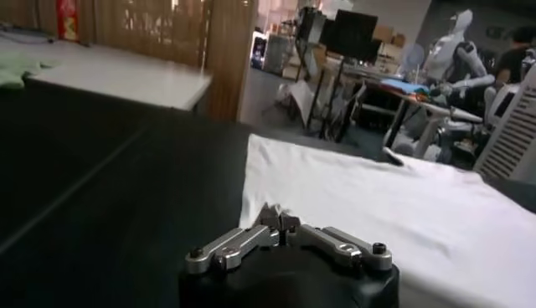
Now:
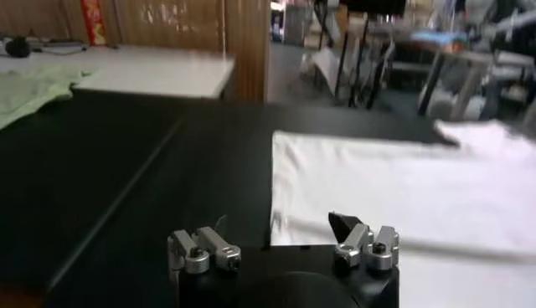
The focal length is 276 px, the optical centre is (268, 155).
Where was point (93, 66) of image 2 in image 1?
[56, 60]
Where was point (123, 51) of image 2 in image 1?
[95, 50]
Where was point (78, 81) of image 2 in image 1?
[34, 72]
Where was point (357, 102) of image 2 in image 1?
[327, 135]
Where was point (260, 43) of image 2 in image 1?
[239, 66]
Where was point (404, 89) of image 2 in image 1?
[371, 129]
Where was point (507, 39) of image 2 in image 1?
[461, 98]
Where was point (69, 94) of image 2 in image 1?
[21, 84]
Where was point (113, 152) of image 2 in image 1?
[60, 152]
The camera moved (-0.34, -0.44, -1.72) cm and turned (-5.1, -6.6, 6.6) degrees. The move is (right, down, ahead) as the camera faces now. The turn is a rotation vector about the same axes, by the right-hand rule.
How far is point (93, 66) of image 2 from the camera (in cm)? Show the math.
Match in image 1: (56, 60)
Lens distortion: small
Corrected for the turn = (56, 60) rotated by (5.1, 6.6, -6.6) degrees = (87, 63)
Disparity in x = 87 - 93 = -6 px, too small to triangulate
Depth by eye: about 85.8 cm
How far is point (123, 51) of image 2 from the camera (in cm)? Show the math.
Match in image 1: (95, 50)
Lens distortion: small
Corrected for the turn = (95, 50) rotated by (5.1, 6.6, -6.6) degrees = (120, 47)
Disparity in y = 47 - 51 = -4 px, too small to triangulate
Depth by eye: about 106.7 cm
